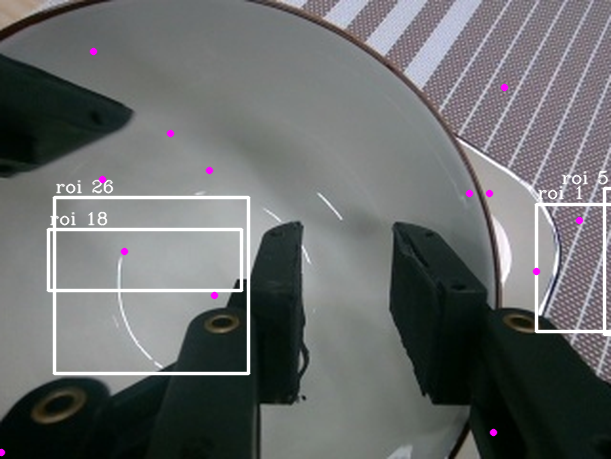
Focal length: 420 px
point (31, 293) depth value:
11.7 cm
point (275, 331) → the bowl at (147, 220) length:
8.1 cm
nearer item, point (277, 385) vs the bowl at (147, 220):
point (277, 385)
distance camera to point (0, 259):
11.5 cm
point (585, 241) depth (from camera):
17.0 cm
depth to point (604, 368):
15.3 cm
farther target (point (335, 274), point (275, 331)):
point (335, 274)
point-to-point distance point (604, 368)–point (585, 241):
5.0 cm
